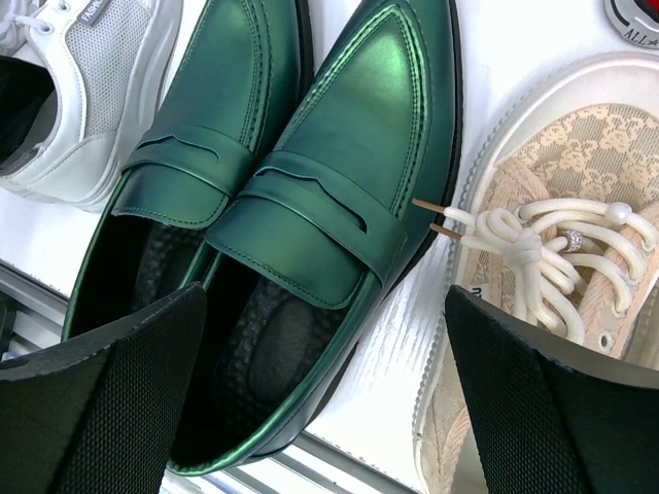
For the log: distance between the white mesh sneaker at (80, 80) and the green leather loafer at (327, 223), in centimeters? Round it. 21 cm
